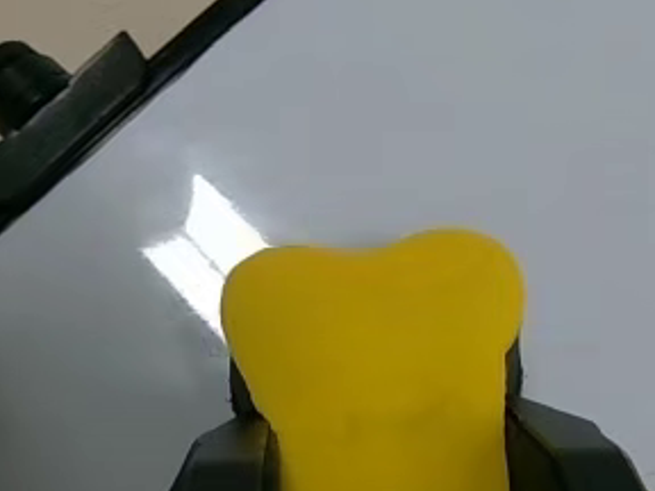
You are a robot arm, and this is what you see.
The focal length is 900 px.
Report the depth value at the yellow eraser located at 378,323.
9.7 centimetres.
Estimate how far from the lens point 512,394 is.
10.1 centimetres.
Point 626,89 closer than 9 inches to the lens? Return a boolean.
True
